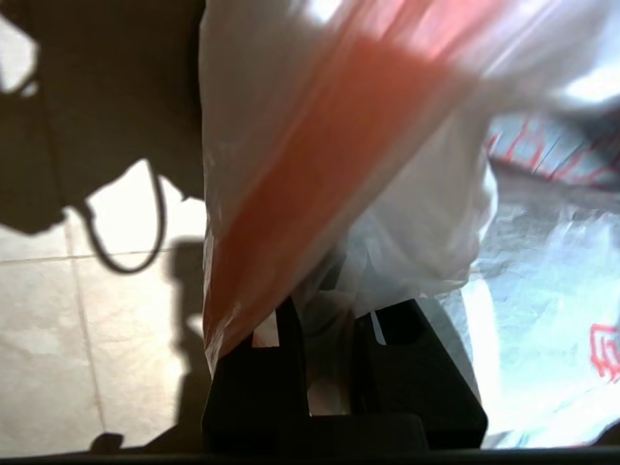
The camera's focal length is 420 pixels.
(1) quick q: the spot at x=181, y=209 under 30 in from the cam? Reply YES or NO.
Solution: YES
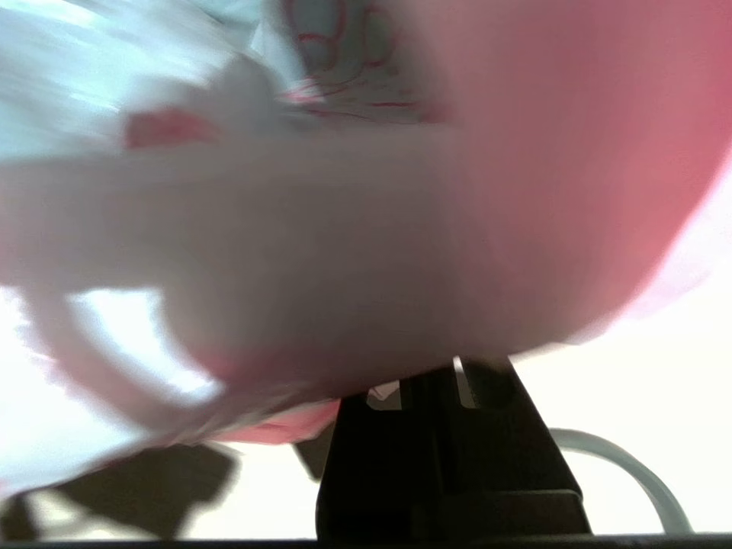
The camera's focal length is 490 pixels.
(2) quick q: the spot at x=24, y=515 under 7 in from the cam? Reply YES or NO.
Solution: NO
